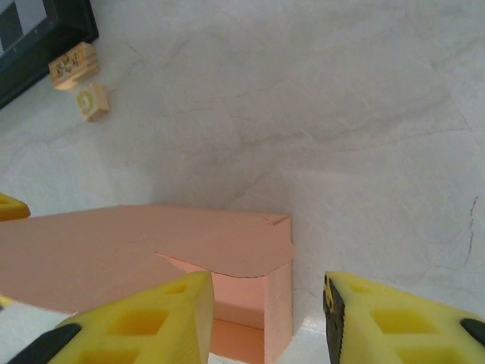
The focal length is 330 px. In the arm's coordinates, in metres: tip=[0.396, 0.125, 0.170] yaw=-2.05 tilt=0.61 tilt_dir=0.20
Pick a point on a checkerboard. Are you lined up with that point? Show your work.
Checkerboard: pixel (22, 12)
Spot straight below the gripper: (354, 212)
Offset right in the image: about -0.321 m
Offset up in the image: about 0.196 m
Image right, in the arm's axes = (cos(yaw), sin(yaw)) = (cos(-2.05), sin(-2.05)) = (-0.461, -0.887)
Image up, in the arm's axes = (-sin(yaw), cos(yaw)) = (0.887, -0.461)
Move = offset right * image right + offset up * image up = -0.321 * (-0.461, -0.887) + 0.196 * (0.887, -0.461) = (0.322, 0.194) m
New position = tip + move = (0.396, 0.125) + (0.322, 0.194) = (0.718, 0.319) m
Distance to move = sqrt(0.322^2 + 0.194^2) = 0.376 m
Lined up (within 0.02 m)? 0.376 >= 0.02, so no
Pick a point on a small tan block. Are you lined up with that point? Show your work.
Small tan block: pixel (93, 105)
Spot straight below the gripper: (354, 212)
Offset right in the image: about -0.256 m
Offset up in the image: about 0.099 m
Image right, in the arm's axes = (cos(yaw), sin(yaw)) = (cos(-2.05), sin(-2.05)) = (-0.461, -0.887)
Image up, in the arm's axes = (-sin(yaw), cos(yaw)) = (0.887, -0.461)
Move = offset right * image right + offset up * image up = -0.256 * (-0.461, -0.887) + 0.099 * (0.887, -0.461) = (0.206, 0.181) m
New position = tip + move = (0.396, 0.125) + (0.206, 0.181) = (0.602, 0.306) m
Distance to move = sqrt(0.206^2 + 0.181^2) = 0.274 m
Lined up (within 0.02 m)? 0.274 >= 0.02, so no
